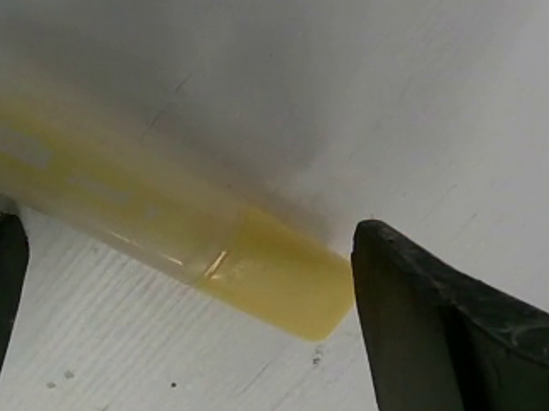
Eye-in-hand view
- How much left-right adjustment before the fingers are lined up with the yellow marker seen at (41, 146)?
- Left by 1.1 in.
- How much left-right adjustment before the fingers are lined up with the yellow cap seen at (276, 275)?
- Right by 0.8 in.
